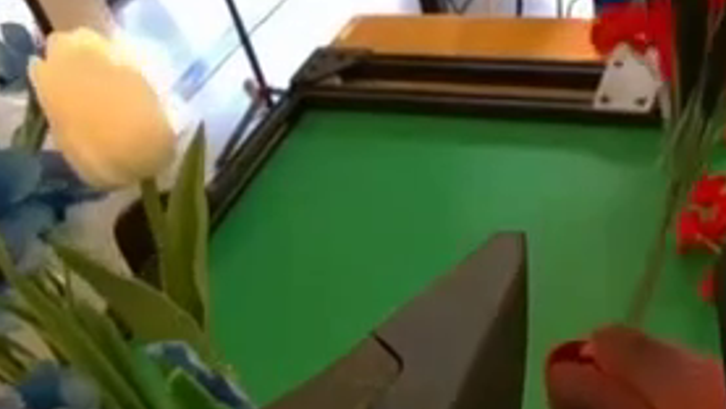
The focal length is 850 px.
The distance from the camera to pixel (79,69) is 0.26 m.
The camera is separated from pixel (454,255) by 0.65 m.
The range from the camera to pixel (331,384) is 0.07 m.
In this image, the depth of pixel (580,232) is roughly 0.63 m.
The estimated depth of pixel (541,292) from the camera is 0.60 m.
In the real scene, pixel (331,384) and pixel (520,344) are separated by 0.03 m, point to point.
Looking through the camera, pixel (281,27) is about 3.03 m away.
